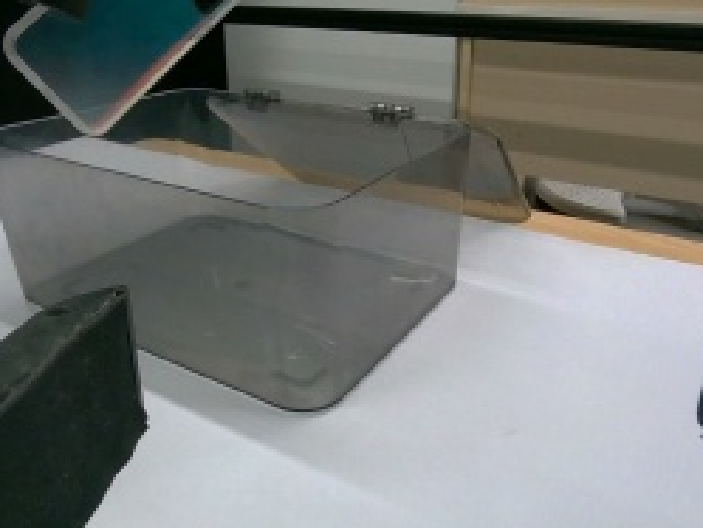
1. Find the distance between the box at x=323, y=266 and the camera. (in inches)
roughly 9.6 inches
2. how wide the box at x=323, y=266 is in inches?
roughly 10.0 inches
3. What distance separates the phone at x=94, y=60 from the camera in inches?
roughly 14.3 inches
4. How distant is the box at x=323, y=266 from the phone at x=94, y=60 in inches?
roughly 8.9 inches
